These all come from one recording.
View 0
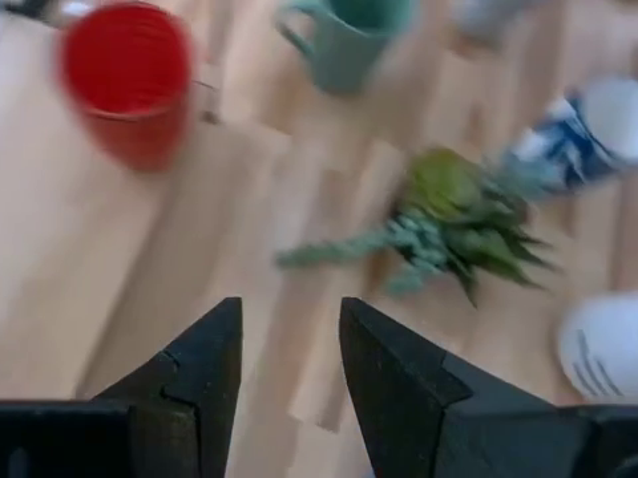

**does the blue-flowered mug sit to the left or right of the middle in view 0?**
Right.

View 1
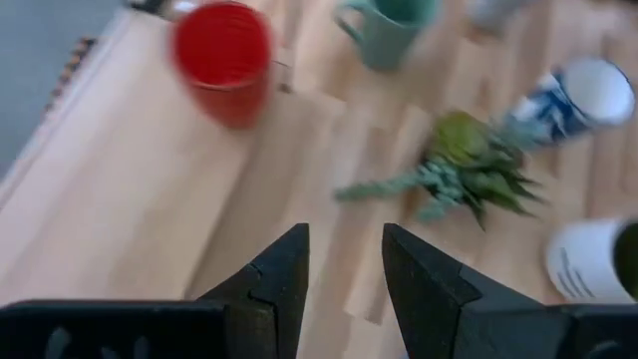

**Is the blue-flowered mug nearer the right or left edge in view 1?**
Right.

